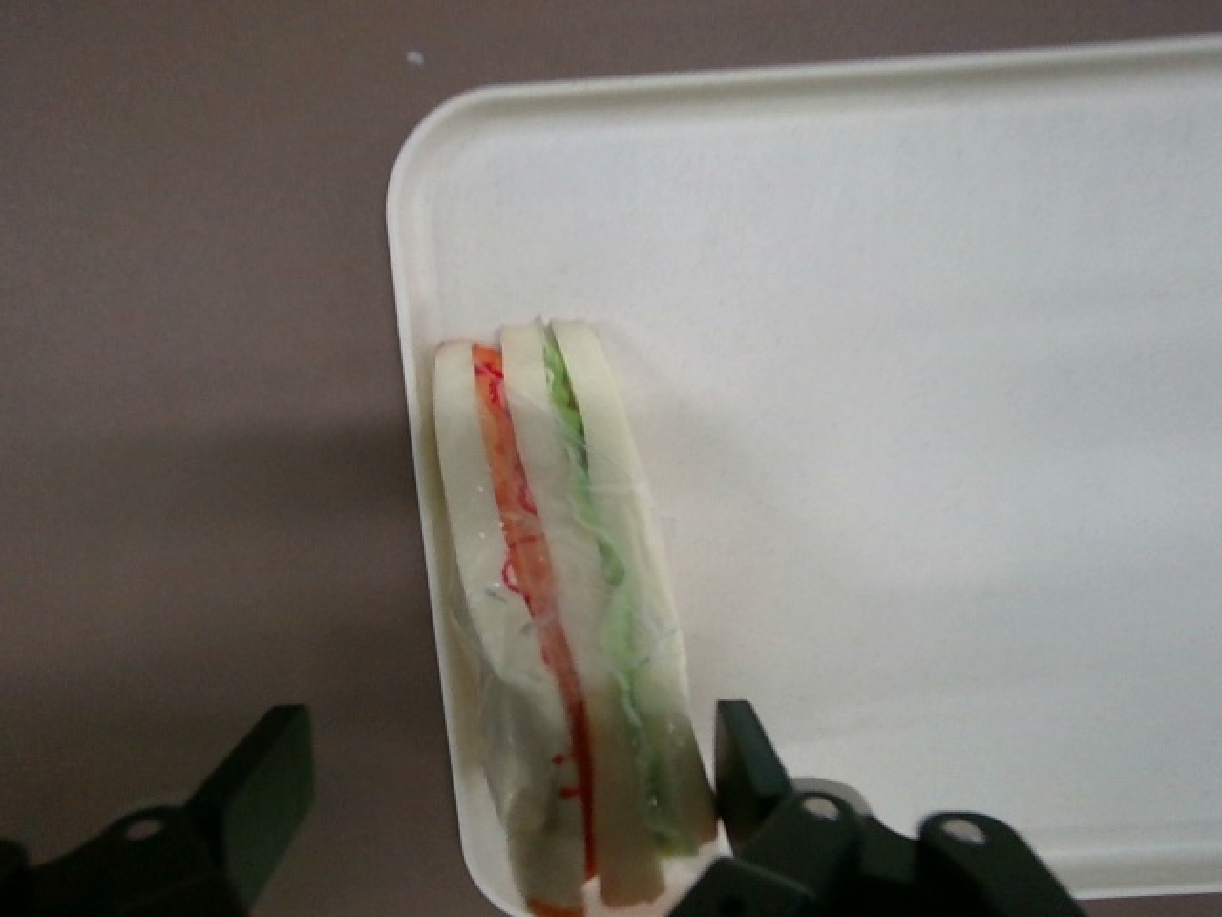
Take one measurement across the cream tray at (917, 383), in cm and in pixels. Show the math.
Physical span ≈ 22.6 cm
Edge pixels: (800, 69), (840, 781)
Apparent span = √((840 - 800)² + (781 - 69)²) = 713 px
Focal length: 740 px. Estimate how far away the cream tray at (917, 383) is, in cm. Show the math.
Depth = focal length × physical span / apparent span = 740 × 22.6 / 713 = 23.5 cm
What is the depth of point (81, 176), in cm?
21.9
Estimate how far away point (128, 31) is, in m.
0.212
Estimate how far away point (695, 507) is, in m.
0.235
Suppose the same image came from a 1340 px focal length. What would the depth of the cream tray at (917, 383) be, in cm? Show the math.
Depth = focal length × physical span / apparent span = 1340 × 22.6 / 713 = 42.5 cm
